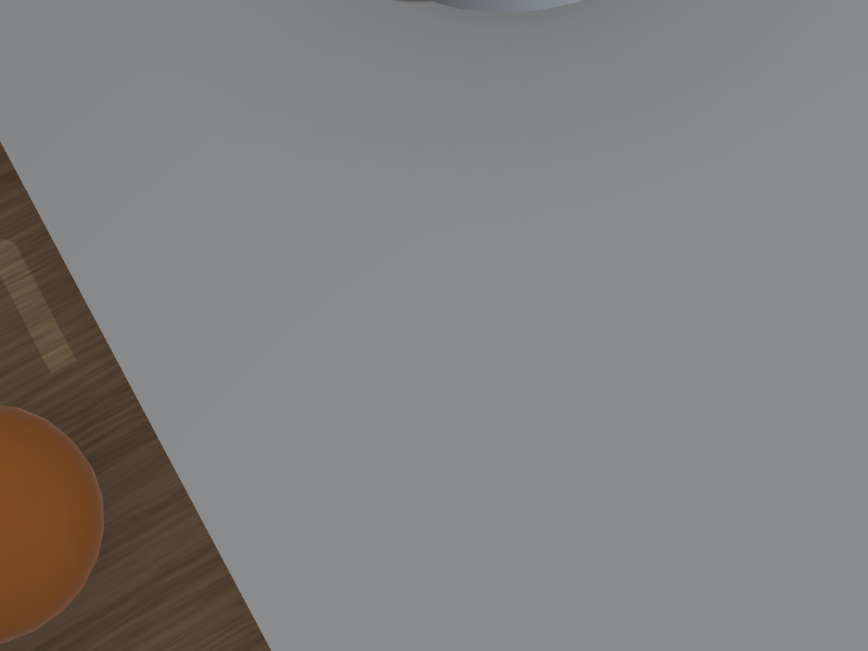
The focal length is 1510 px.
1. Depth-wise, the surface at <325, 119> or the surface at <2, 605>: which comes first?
The surface at <325, 119>
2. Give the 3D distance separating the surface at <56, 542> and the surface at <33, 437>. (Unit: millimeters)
36 millimetres
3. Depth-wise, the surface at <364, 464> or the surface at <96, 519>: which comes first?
The surface at <364, 464>
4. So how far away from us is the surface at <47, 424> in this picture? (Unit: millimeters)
514 millimetres
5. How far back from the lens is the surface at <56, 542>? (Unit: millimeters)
489 millimetres
